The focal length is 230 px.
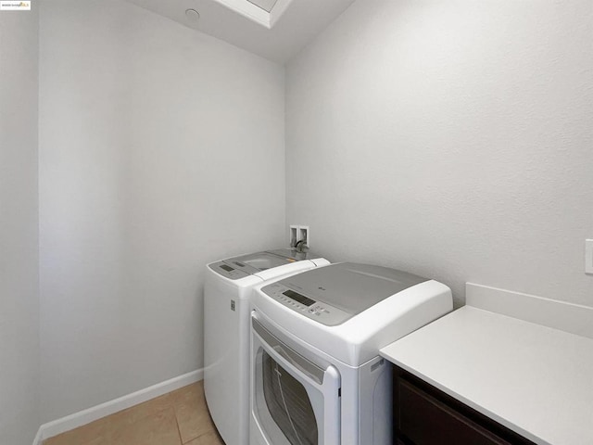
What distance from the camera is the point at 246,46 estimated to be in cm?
181

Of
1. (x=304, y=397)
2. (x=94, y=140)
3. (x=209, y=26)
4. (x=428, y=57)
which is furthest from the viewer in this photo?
(x=209, y=26)

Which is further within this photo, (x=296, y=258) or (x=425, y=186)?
(x=296, y=258)

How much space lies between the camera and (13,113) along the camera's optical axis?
3.19 ft

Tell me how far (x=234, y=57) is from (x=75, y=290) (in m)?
1.90

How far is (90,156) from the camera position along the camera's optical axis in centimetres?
133

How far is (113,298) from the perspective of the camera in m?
1.42

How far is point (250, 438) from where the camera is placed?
3.47ft

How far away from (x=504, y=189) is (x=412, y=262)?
18.9 inches

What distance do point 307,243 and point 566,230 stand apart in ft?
4.44

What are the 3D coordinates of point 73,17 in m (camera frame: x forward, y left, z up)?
(1.28, 1.23, 1.13)

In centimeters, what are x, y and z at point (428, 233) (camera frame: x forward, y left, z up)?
(110, -62, -5)

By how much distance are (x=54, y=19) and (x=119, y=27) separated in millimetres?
294

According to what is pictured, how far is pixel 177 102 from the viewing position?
1585 mm

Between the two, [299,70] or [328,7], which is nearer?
[328,7]

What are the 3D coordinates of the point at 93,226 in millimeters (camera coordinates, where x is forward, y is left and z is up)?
(1349, 1179, -24)

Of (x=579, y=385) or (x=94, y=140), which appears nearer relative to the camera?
(x=579, y=385)

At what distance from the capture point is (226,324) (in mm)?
1164

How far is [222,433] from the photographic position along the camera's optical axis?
3.96ft

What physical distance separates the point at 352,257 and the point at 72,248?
1.63m

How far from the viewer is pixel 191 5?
1434mm

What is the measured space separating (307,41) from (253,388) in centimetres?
225

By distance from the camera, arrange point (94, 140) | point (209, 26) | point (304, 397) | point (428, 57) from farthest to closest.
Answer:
1. point (209, 26)
2. point (94, 140)
3. point (428, 57)
4. point (304, 397)
